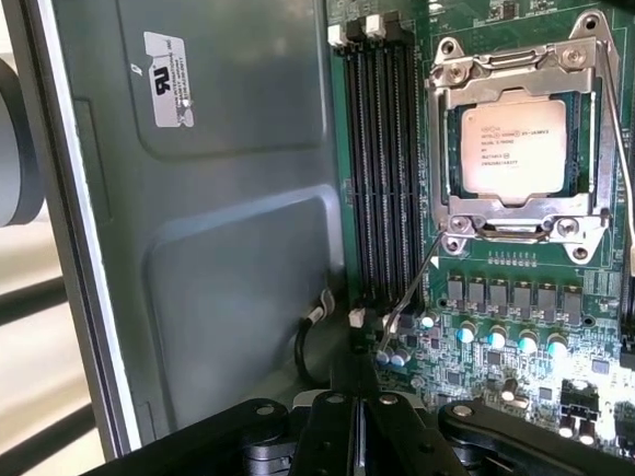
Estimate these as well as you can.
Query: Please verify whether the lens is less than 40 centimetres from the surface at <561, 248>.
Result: yes
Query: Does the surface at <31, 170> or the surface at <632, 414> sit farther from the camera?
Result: the surface at <31, 170>
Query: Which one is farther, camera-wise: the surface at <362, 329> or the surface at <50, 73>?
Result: the surface at <362, 329>
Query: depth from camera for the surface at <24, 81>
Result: approximately 11.3 centimetres
